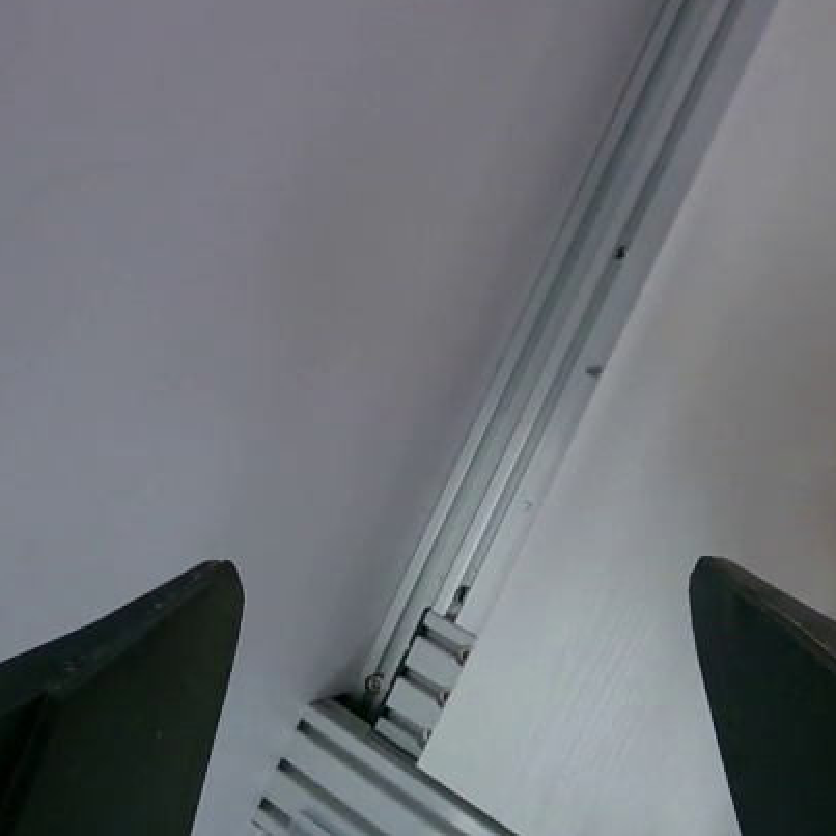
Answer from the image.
Q: Report the distance the metal rail at x=550, y=370 lies ahead of the fingertips along the gripper's heading. Reply in plain English.
A: Approximately 300 millimeters.
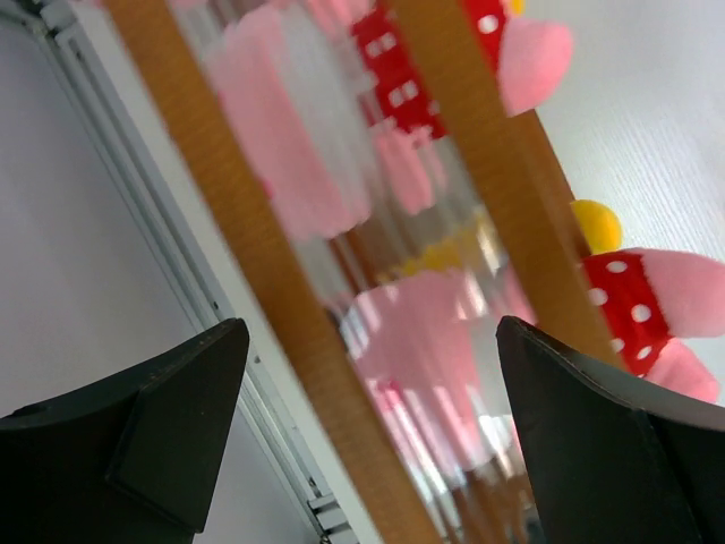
Q: Report the distance the wooden rail at x=266, y=272 lies ahead of the fingertips along the gripper's heading. Reply in plain English.
A: Approximately 18 millimeters.
